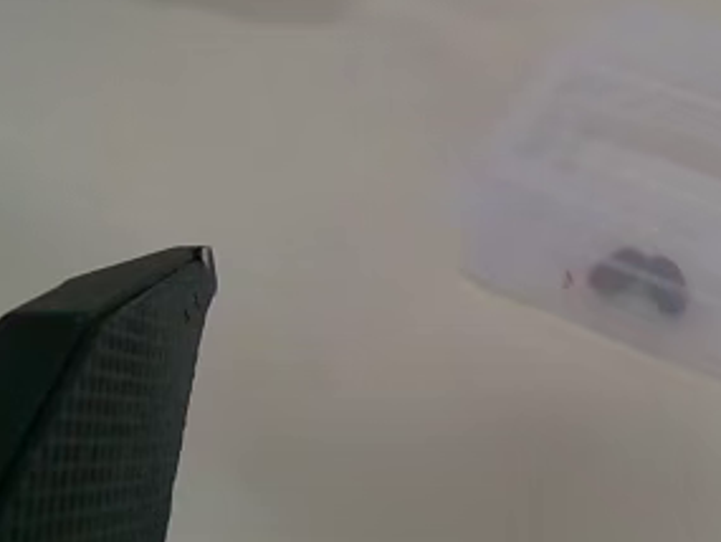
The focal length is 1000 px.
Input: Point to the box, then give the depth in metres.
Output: <679, 183>, 0.31 m
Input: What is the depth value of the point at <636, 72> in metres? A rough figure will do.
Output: Roughly 0.36 m.
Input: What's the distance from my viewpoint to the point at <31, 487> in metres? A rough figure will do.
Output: Roughly 0.07 m.
